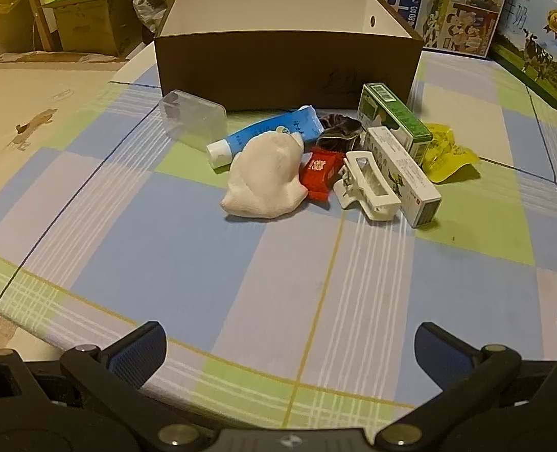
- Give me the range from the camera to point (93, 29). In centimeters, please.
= 114.5
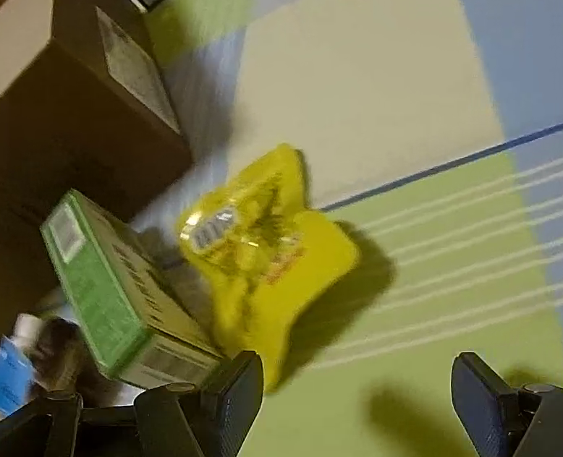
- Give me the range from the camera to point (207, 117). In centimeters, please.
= 33.8
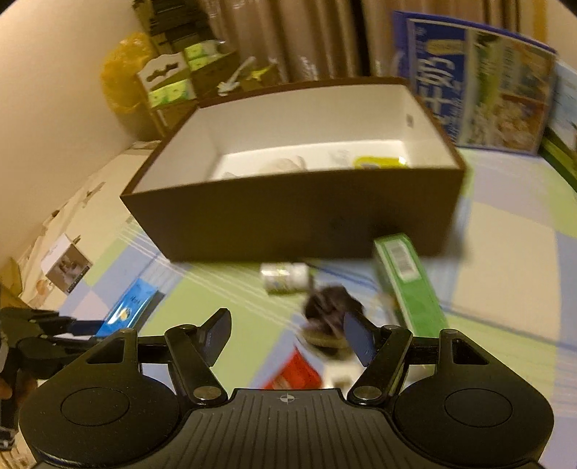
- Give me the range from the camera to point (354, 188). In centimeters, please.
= 21.5
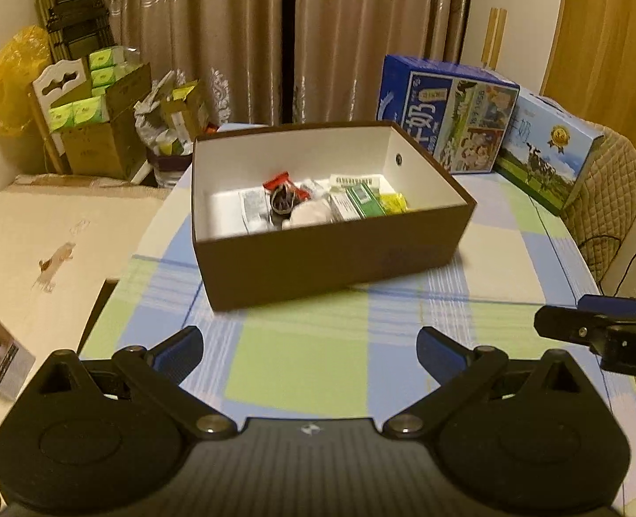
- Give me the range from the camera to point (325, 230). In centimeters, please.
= 33.6
